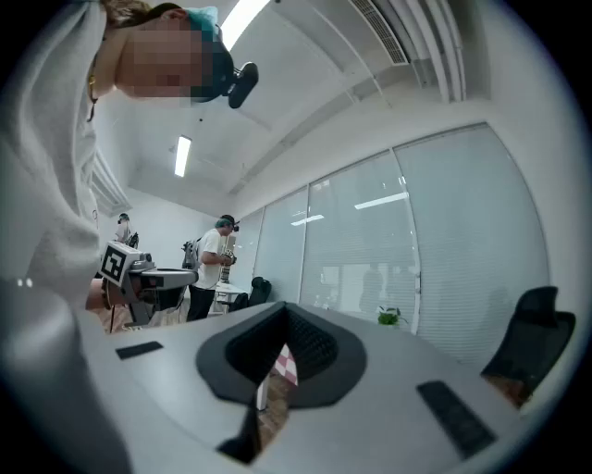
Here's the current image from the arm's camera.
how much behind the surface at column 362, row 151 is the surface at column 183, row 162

0.69 meters

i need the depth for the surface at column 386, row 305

0.87 meters

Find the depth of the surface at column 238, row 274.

2.74 meters

